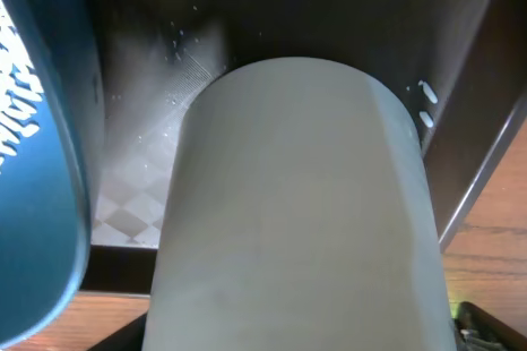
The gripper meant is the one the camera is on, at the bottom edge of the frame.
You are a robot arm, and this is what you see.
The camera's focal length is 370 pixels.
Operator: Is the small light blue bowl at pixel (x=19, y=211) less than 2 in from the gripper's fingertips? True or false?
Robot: false
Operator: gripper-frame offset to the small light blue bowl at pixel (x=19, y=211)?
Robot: 3.2 in to the left, then 1.0 in up, then 0.9 in forward
